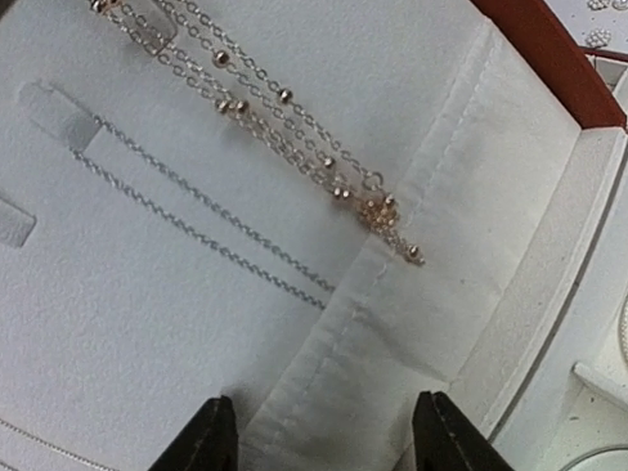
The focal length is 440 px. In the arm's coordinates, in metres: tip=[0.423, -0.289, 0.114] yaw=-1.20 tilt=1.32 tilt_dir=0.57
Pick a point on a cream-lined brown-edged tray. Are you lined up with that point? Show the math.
Cream-lined brown-edged tray: at (116, 324)
Going straight down, the gripper lands at: (378, 432)
Error right in the picture ≈ -0.022 m
Error up in the picture ≈ 0.012 m
Picture right, in the arm's axes = (cos(yaw), sin(yaw)) = (cos(-1.20), sin(-1.20)) = (0.362, -0.932)
Picture up, in the arm's axes = (-sin(yaw), cos(yaw)) = (0.932, 0.362)
Move = error right × picture right + error up × picture up = -0.022 × (0.362, -0.932) + 0.012 × (0.932, 0.362) = (0.003, 0.025) m
Goal = tip + move = (0.423, -0.289) + (0.003, 0.025) = (0.426, -0.264) m
Length of the move = √(0.003² + 0.025²) = 0.025 m
Lined up (within 0.02 m)? 0.025 ≥ 0.02, so no
